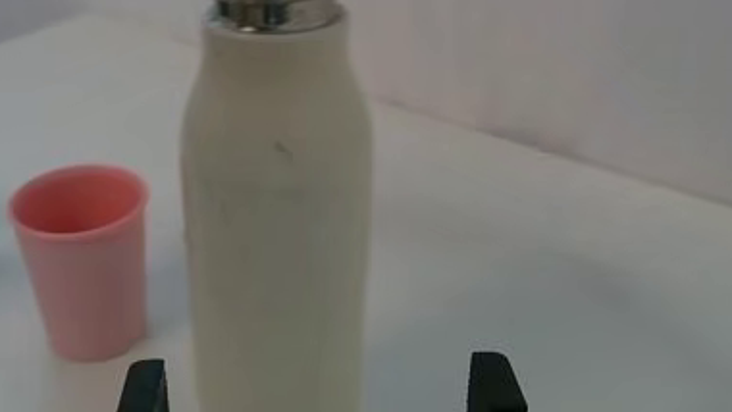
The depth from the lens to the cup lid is 35 cm.
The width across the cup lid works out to 5 cm.
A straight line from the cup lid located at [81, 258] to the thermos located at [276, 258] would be 13 cm long.
